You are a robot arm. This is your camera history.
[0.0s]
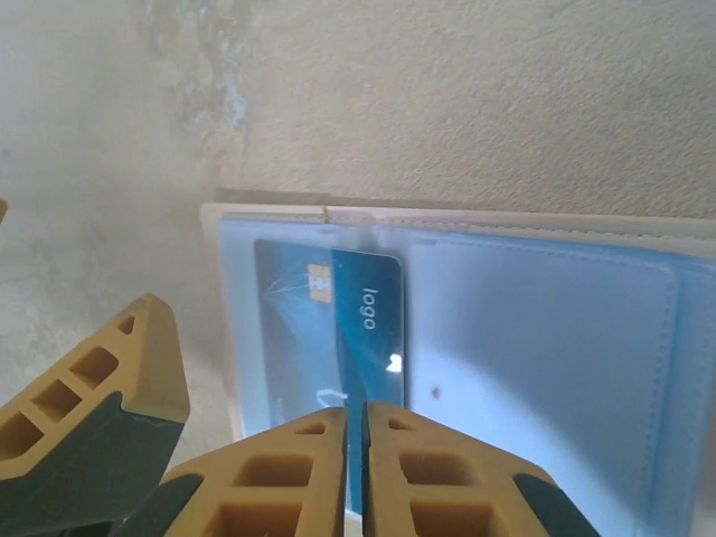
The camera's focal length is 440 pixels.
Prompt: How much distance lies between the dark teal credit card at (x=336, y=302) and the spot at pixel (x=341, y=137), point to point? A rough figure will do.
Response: 2 inches

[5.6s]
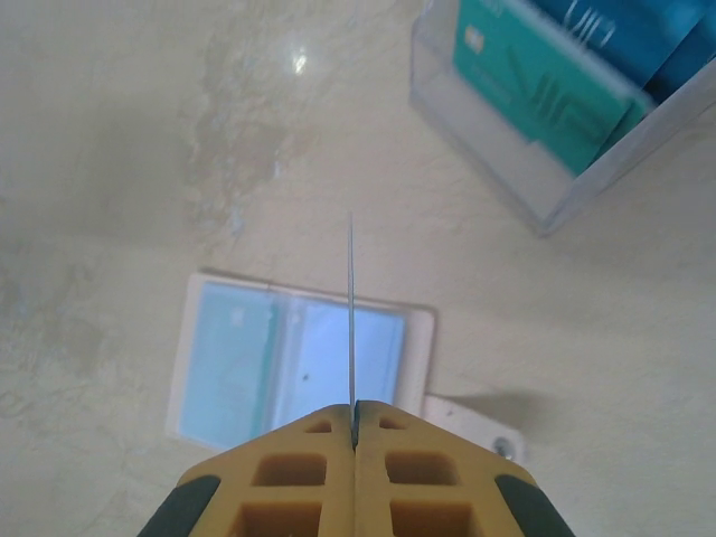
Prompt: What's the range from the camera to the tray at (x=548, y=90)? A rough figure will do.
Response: 7 inches

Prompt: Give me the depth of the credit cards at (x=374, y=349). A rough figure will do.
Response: 9 inches

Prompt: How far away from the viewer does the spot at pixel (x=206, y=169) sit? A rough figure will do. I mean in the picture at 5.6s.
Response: 12 inches

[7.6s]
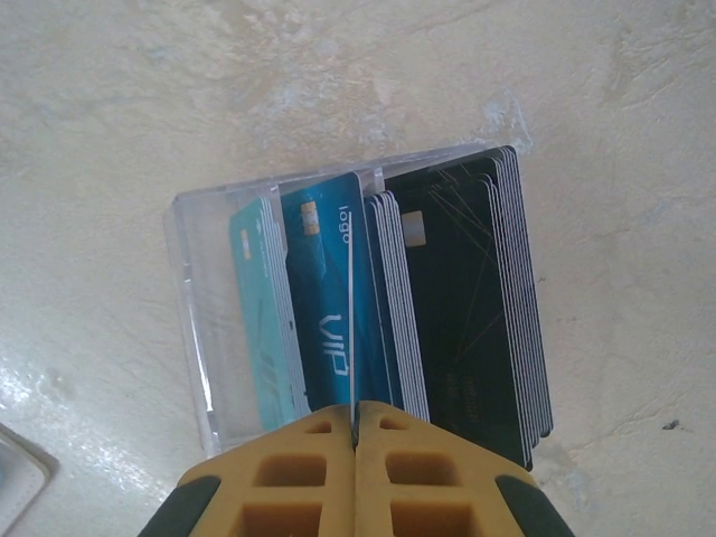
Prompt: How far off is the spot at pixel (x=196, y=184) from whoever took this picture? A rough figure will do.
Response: 7 inches

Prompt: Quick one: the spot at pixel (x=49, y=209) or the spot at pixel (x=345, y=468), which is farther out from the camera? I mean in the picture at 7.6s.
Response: The spot at pixel (x=49, y=209)

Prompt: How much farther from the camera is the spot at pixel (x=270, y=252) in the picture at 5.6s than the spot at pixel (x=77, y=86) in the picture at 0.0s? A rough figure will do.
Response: 2 inches

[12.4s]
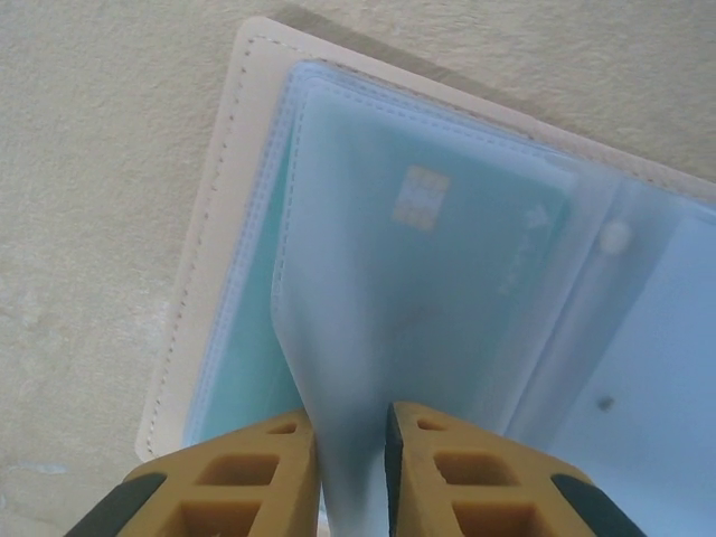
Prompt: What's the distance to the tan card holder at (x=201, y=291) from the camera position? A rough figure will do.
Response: 4 inches

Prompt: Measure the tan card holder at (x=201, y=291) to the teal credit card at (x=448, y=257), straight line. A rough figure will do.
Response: 2 inches

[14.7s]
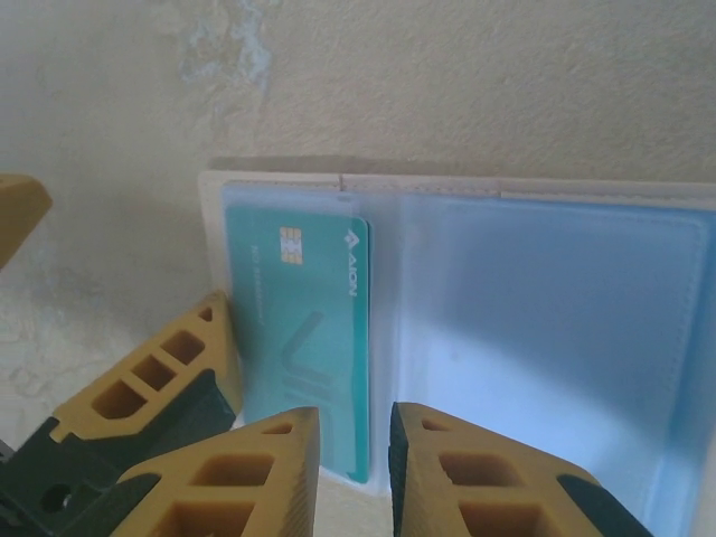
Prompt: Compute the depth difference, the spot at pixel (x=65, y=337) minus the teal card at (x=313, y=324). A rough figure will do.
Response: 4 inches

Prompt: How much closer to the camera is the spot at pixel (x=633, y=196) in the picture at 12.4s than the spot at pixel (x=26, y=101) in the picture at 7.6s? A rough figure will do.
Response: 4 inches

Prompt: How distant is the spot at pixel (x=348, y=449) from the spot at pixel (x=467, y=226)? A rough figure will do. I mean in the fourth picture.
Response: 2 inches

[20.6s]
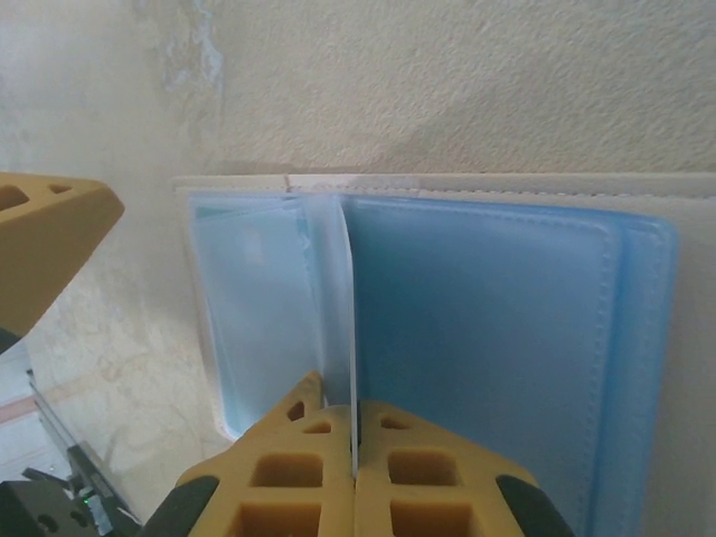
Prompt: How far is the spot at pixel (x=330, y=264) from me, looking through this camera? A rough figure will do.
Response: 5 inches

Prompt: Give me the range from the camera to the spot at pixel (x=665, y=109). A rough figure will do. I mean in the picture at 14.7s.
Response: 4 inches

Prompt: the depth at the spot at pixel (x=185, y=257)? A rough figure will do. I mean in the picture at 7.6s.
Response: 7 inches

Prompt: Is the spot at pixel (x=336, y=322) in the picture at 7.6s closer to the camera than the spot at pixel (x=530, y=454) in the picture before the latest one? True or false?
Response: False

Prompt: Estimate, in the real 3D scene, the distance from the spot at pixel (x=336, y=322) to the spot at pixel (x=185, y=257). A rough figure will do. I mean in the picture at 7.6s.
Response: 3 inches

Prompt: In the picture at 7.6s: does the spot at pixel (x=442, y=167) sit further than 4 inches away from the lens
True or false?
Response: True

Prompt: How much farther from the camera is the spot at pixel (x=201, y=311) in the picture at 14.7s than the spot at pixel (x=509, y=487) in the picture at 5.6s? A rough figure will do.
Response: 3 inches

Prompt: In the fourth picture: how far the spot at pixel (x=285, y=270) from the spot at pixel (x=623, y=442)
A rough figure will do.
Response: 3 inches

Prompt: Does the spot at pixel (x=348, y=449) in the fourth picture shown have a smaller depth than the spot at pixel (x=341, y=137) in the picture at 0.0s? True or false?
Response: True

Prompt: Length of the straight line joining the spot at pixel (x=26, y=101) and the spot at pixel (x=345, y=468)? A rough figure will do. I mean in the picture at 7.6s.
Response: 8 inches

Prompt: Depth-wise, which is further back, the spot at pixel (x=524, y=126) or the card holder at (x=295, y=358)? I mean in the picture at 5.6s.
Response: The card holder at (x=295, y=358)

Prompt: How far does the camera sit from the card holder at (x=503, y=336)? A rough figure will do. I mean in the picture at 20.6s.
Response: 3 inches

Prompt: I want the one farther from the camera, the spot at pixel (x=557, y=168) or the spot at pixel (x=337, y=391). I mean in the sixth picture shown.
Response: The spot at pixel (x=337, y=391)

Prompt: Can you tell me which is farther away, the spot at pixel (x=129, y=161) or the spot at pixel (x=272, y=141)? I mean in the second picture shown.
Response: The spot at pixel (x=129, y=161)

